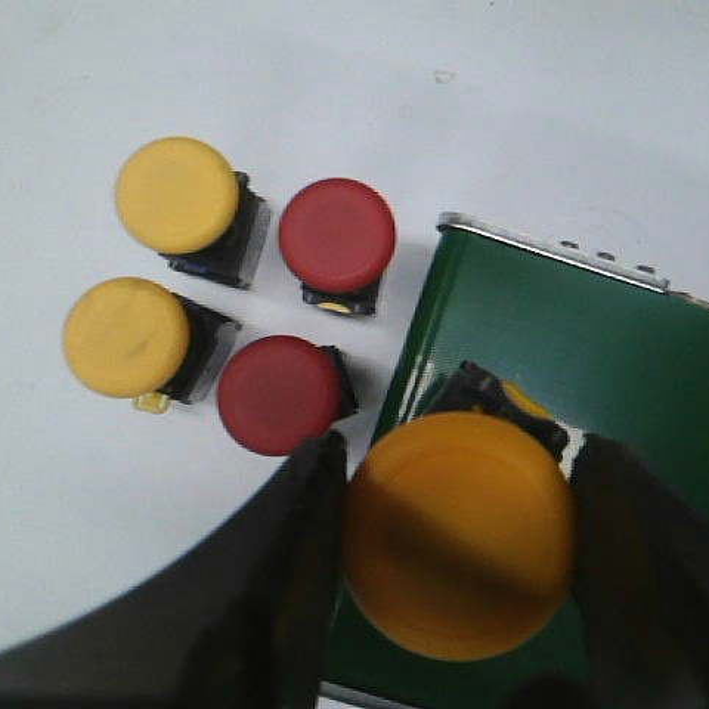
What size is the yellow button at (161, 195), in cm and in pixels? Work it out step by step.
True span ≈ 3.7 cm
Opposite edges: (117, 195), (238, 195)
Span in the image = 238 - 117 = 121 px
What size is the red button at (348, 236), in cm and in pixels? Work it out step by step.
True span ≈ 3.7 cm
Opposite edges: (279, 236), (395, 236)
Span in the image = 395 - 279 = 116 px
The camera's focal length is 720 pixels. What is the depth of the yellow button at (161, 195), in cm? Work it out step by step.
Depth = focal length × true span / span in the image = 720 × 3.7 / 121 = 22.0 cm
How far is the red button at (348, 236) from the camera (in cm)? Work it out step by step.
Depth = focal length × true span / span in the image = 720 × 3.7 / 116 = 23.0 cm
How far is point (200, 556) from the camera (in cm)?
8.2
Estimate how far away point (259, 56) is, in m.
0.32
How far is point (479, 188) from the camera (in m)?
0.32
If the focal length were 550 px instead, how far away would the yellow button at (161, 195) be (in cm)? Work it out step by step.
Depth = focal length × true span / span in the image = 550 × 3.7 / 121 = 16.8 cm
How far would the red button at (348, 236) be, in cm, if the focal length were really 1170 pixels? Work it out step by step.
Depth = focal length × true span / span in the image = 1170 × 3.7 / 116 = 37.3 cm
